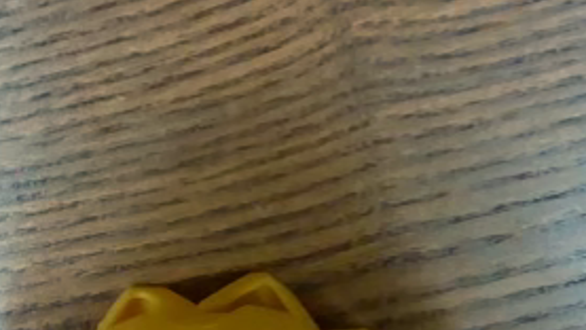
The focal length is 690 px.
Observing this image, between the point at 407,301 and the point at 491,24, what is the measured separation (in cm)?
3.6

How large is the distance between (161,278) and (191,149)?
0.059ft

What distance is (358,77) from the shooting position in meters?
0.080

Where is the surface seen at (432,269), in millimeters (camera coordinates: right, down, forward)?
(18, 13, 89)

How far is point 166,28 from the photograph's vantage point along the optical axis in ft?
0.252

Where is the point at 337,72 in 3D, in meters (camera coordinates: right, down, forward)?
(0.005, -0.011, 0.080)

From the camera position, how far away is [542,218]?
87 millimetres

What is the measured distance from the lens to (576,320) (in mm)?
93

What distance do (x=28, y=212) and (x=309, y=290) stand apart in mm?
37

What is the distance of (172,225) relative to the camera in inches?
3.35

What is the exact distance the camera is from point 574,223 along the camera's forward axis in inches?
3.46

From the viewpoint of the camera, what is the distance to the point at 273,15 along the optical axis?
7.7cm

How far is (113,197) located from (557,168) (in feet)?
0.178

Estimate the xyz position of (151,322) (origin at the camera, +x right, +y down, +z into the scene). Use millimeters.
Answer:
(-17, 19, 79)

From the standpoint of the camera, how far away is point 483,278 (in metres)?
0.090

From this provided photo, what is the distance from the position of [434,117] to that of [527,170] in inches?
0.54

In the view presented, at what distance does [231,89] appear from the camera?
0.080 metres

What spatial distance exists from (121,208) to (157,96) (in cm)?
1.5
